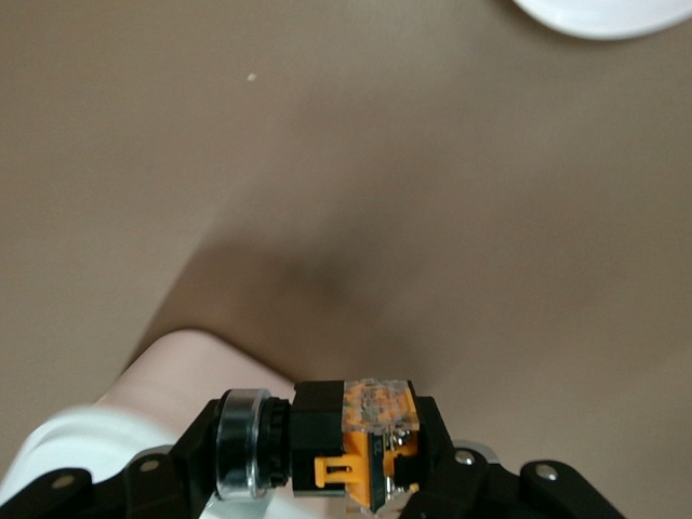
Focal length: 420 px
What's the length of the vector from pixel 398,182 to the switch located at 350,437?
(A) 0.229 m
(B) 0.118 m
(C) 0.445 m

(A) 0.229 m

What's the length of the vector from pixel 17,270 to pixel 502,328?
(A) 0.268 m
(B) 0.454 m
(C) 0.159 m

(B) 0.454 m

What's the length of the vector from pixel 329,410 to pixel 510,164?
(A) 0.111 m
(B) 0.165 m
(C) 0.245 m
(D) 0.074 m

(C) 0.245 m

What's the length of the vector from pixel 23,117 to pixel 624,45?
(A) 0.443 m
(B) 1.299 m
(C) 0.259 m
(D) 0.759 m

(A) 0.443 m

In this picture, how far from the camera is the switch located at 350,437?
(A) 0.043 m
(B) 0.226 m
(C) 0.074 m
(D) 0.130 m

(D) 0.130 m

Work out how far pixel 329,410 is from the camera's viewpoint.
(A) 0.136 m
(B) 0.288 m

(A) 0.136 m

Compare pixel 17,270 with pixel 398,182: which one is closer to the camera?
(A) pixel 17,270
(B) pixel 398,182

(B) pixel 398,182

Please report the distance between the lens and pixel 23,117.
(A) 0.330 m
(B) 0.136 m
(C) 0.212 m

(A) 0.330 m

